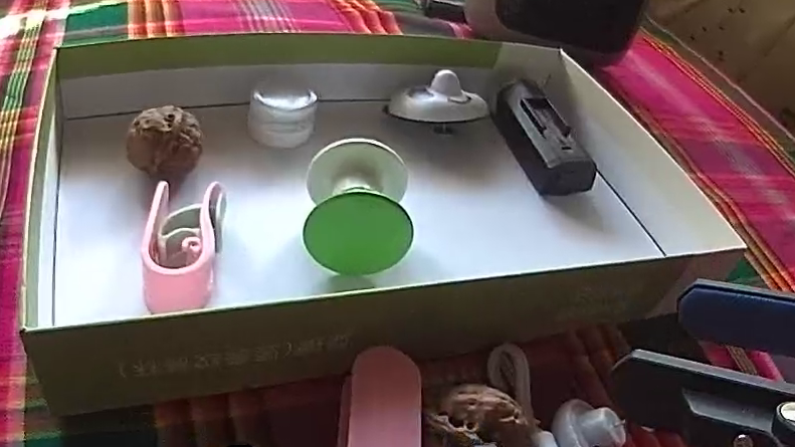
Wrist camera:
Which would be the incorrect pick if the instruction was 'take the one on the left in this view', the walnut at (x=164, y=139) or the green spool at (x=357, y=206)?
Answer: the green spool
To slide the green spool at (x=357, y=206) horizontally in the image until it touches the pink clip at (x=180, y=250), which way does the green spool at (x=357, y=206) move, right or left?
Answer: left
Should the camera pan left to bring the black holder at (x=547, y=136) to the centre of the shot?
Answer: no
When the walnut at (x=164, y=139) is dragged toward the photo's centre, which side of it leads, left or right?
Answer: right
